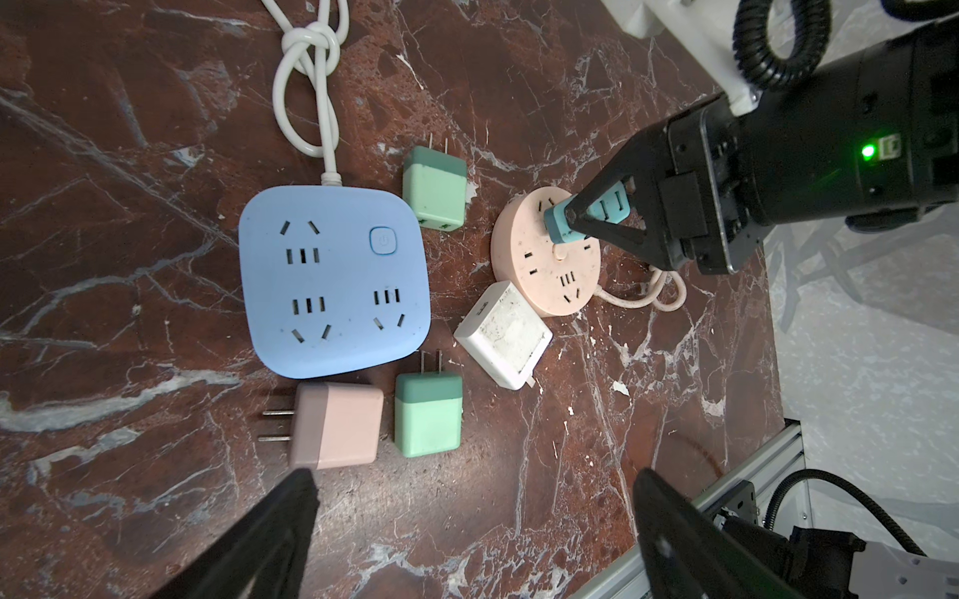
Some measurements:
If the blue power strip were dragged vertically to the bottom of the photo, would the bottom-left quarter contain it?
[a] no
[b] yes
b
Held up as a printed transparency and seen from its reverse side, which side of the white adapter located at x=503, y=337 would the blue power strip be on, left or right?
[a] right
[b] left
a
If a horizontal line swept down the image from its top edge, which would it touch first, the green adapter located at x=435, y=188 or the blue power strip?
[a] the blue power strip
[b] the green adapter
b
